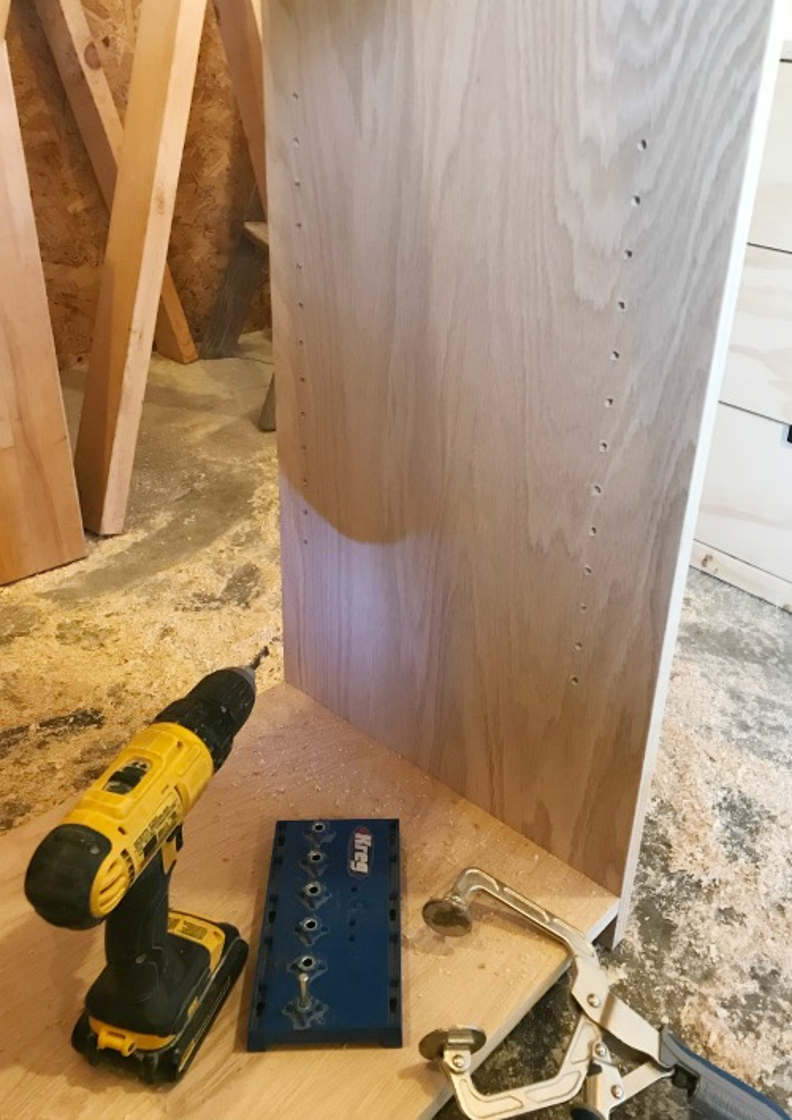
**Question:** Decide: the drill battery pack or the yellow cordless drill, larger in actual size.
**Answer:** The yellow cordless drill is bigger in reality.

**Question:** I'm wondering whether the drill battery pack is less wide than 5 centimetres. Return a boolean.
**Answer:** false

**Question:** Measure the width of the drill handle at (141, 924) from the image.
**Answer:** I'd estimate 3.4 centimetres.

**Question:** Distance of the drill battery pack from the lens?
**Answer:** Roughly 76.9 centimetres from the viewpoint.

